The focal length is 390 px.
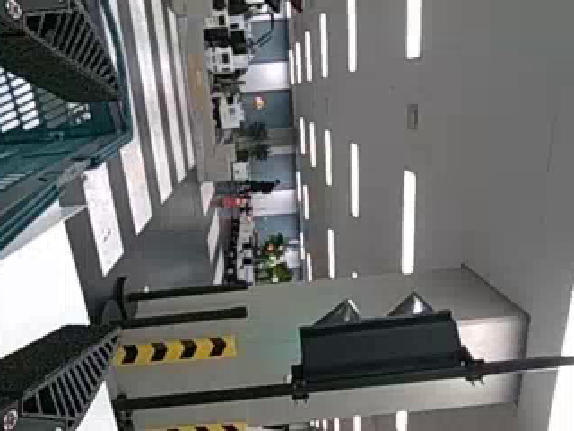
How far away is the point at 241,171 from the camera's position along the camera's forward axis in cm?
1015.2

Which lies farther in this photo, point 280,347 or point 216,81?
point 216,81

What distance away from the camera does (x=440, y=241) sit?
3.726 metres

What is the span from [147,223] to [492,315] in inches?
109.81

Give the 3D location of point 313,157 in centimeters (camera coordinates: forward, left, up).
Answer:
(1072.7, -69.5, 160.4)

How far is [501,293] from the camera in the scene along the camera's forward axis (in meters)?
2.837

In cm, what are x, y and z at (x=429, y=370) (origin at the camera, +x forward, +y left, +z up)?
(171.5, -61.6, -67.4)

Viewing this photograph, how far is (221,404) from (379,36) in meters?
4.475

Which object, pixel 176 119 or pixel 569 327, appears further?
pixel 176 119

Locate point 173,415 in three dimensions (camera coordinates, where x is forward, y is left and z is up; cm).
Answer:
(256.4, 76.6, -134.3)

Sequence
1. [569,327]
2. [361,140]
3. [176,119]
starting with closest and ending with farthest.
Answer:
[569,327]
[176,119]
[361,140]

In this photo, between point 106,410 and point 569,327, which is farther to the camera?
point 569,327

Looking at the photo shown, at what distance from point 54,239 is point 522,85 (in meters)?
2.730

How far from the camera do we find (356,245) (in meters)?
6.950

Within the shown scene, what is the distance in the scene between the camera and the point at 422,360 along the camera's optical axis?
1782mm

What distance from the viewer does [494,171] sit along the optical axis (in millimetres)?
2811

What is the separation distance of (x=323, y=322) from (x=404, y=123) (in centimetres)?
306.2

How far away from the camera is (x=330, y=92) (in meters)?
7.961

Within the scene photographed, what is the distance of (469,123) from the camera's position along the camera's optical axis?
3.066 metres

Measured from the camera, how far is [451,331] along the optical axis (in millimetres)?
1791

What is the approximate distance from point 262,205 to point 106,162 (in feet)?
33.346

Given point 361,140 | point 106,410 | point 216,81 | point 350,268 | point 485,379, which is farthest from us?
point 216,81

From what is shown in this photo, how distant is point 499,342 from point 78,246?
105.51 inches
